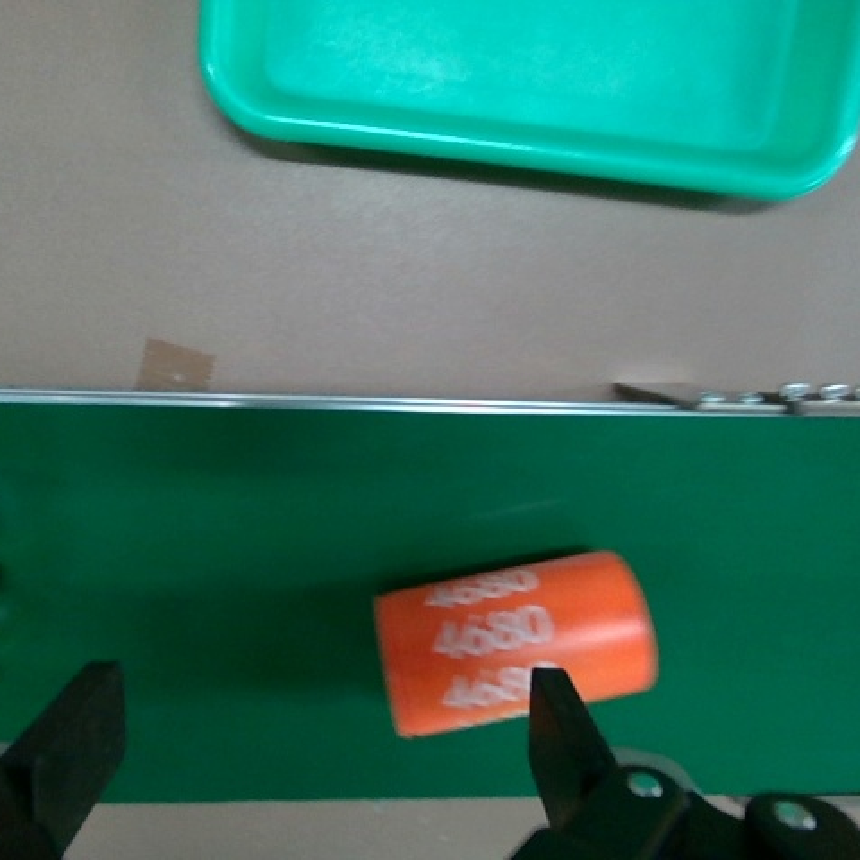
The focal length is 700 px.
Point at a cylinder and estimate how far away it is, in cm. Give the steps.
Pixel: (513, 665)
Endpoints: (384, 668), (649, 614)
Apparent size = sqrt((649 - 384)^2 + (668 - 614)^2) = 270 px
Physical size ≈ 8.5 cm
Distance = focal length * physical size / apparent size = 700 * 8.5 / 270 = 22.0 cm
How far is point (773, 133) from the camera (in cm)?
28.5
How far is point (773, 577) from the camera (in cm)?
25.2
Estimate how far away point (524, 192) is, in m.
0.29
